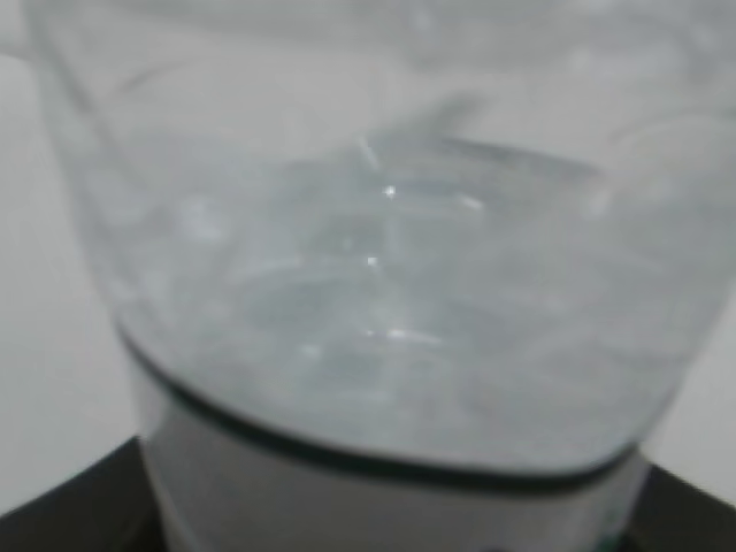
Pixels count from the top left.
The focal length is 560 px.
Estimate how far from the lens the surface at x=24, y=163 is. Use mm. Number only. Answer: 369
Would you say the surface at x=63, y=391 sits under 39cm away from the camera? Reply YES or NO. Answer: YES
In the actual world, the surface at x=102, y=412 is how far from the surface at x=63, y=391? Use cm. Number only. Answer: 2.1
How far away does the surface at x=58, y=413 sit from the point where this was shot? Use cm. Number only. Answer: 23.4
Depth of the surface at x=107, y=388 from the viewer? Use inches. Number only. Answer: 9.7
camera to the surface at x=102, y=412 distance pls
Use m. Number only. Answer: 0.237
